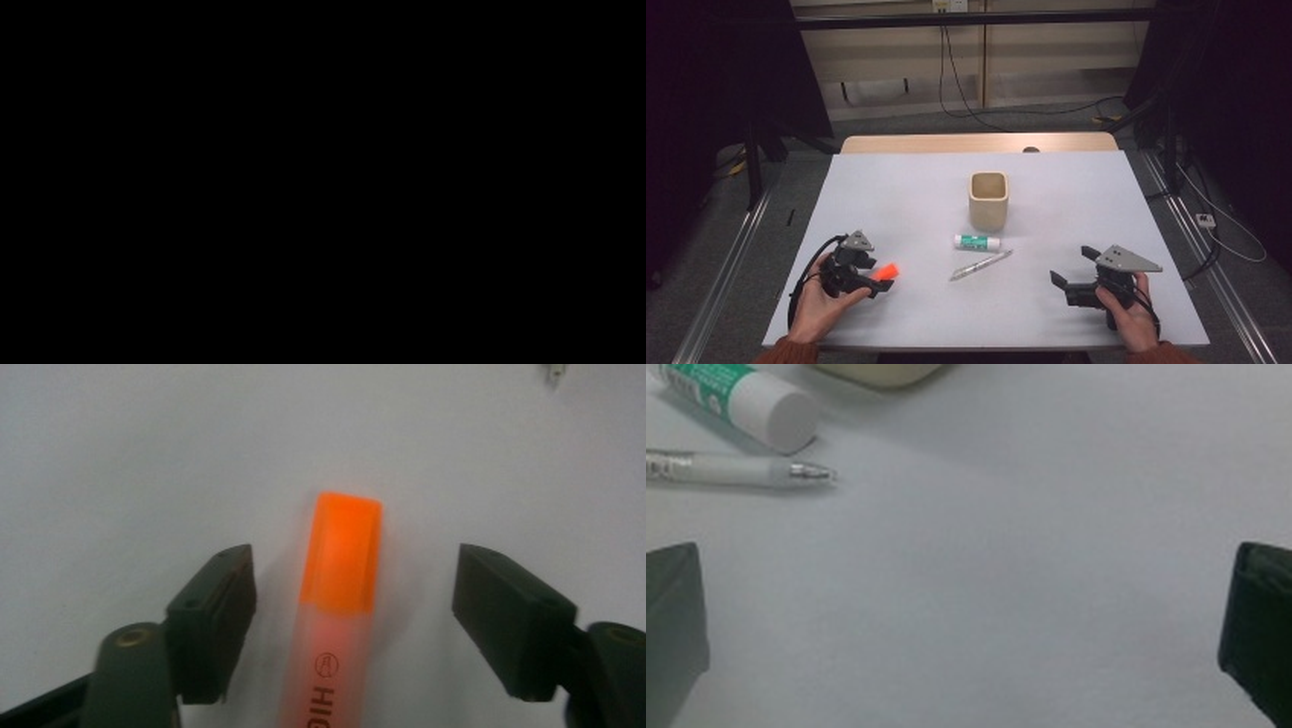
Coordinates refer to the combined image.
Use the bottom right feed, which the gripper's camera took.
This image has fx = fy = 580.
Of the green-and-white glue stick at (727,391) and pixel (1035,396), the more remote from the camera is pixel (1035,396).
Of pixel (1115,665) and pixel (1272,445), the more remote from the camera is pixel (1272,445).
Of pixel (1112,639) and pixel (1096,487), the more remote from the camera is pixel (1096,487).
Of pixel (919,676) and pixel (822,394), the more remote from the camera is pixel (822,394).
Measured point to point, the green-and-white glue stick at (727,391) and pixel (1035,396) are 13 centimeters apart.
